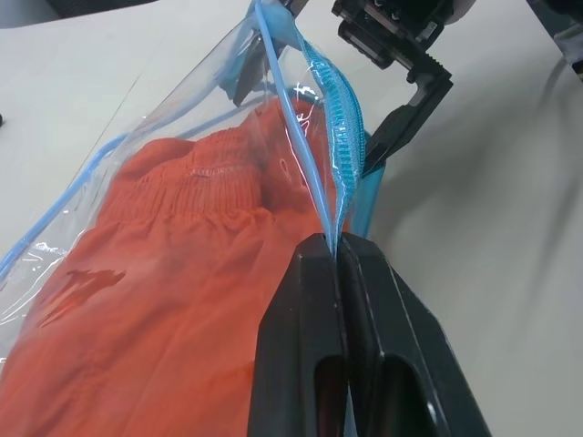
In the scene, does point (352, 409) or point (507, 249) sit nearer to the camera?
point (352, 409)

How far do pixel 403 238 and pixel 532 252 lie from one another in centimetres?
6.7

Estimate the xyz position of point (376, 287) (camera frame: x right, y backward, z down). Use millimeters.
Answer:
(16, -67, 13)

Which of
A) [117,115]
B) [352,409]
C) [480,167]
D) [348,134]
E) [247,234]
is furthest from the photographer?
[117,115]

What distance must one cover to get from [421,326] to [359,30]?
16.7 cm

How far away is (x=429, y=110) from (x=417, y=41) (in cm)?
3.6

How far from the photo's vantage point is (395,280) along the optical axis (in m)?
0.07

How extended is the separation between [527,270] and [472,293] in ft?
0.10

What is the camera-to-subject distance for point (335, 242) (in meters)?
0.09

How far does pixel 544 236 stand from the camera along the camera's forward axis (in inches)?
7.61

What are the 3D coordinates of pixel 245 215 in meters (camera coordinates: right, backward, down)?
(-0.023, -0.176, -0.002)

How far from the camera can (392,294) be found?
2.61 inches

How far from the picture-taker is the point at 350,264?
7.5cm

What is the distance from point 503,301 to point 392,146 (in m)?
0.10

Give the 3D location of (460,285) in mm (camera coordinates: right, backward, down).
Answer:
(87, -185, 34)

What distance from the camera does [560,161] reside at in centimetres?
22.2

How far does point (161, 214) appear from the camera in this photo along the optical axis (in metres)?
0.18

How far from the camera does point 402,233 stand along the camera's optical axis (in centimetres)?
21.1

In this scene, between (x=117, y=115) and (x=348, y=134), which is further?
(x=117, y=115)

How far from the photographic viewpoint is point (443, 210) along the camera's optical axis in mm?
216

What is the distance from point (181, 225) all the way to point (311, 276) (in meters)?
0.12

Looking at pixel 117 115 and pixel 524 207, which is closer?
pixel 524 207

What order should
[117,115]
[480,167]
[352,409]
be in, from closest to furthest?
[352,409] < [480,167] < [117,115]
